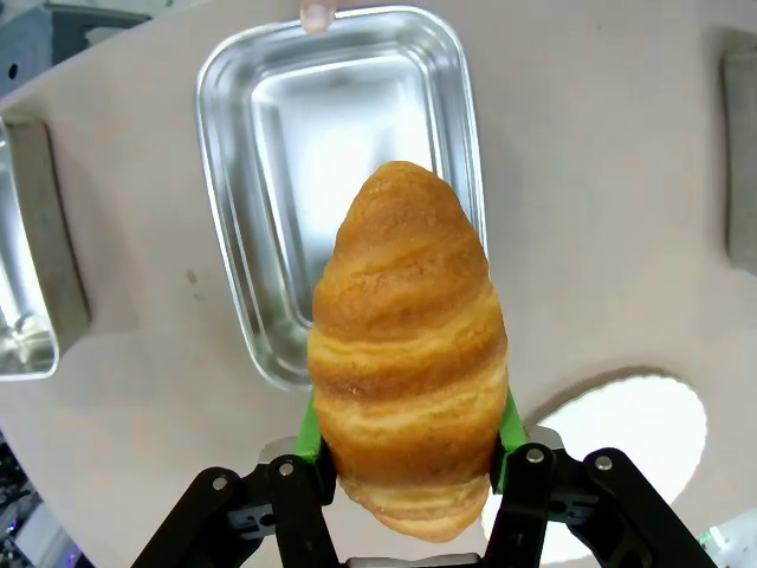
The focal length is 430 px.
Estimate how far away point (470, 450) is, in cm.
11.0
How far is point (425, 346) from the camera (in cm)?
10.4
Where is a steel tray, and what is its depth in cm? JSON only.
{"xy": [303, 113], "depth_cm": 22.7}
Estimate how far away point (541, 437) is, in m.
0.12
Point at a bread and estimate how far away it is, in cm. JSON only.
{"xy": [408, 342], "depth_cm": 10.4}
